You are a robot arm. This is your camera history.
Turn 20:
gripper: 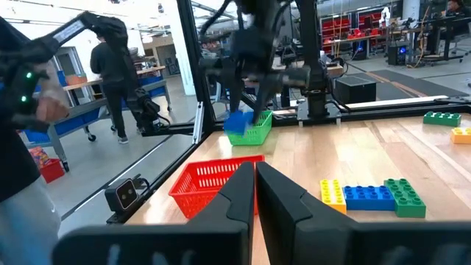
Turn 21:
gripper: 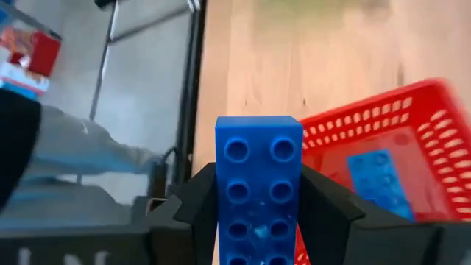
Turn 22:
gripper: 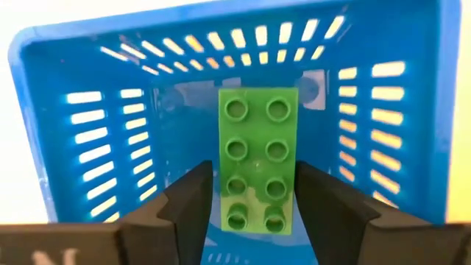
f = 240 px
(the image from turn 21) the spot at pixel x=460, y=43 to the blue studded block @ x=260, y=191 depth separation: 11.7 cm
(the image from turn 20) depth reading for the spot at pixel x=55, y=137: 288.1 cm
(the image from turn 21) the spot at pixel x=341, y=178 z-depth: 21.8 cm
